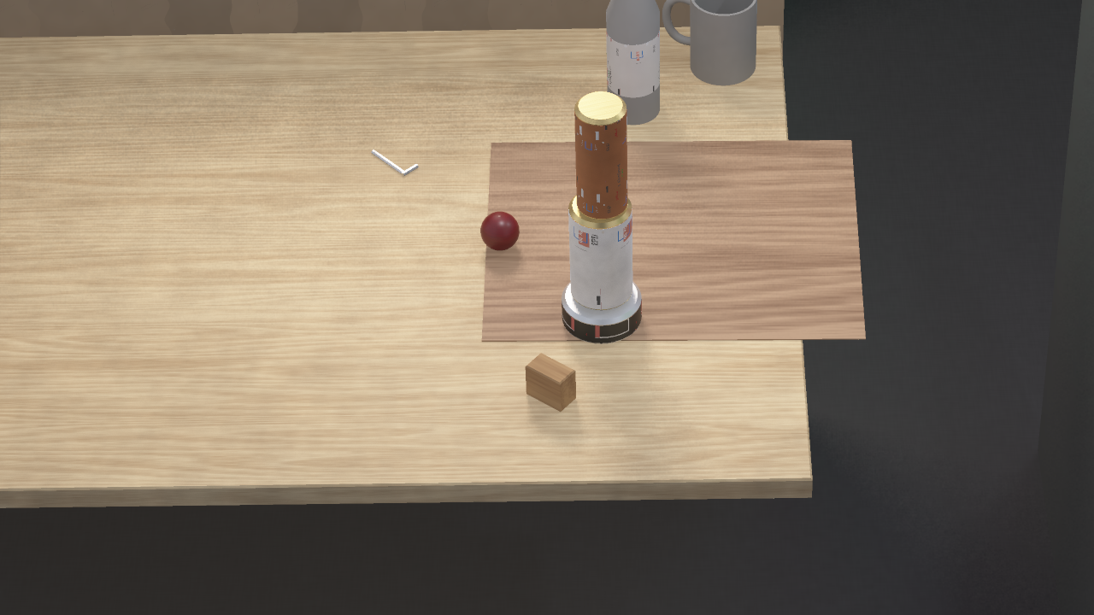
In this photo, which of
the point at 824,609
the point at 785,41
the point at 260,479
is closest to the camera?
the point at 260,479

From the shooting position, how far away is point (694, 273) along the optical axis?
378.6cm

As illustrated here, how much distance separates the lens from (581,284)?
367.4 cm

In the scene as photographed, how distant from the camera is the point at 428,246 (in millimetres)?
3832

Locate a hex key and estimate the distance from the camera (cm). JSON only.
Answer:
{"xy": [395, 166], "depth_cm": 392.8}

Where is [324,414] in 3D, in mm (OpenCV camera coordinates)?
(-232, 112, 3639)

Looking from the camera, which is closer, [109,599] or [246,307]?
[246,307]

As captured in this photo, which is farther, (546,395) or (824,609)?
(824,609)

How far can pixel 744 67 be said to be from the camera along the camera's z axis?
4020 millimetres

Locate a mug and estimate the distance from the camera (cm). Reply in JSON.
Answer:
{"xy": [719, 38], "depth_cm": 398.3}

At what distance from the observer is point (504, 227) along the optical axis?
379.3 cm

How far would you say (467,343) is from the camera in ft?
12.186

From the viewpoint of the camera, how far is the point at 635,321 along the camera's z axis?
370.5 centimetres

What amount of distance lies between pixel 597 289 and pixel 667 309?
110 mm

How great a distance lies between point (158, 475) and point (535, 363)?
0.405 metres

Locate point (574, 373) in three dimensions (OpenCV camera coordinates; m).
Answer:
(0.029, 0.069, 3.621)

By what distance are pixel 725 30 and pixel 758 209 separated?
0.778ft

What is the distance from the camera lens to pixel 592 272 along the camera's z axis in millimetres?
3655

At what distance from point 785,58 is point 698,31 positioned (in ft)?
4.080
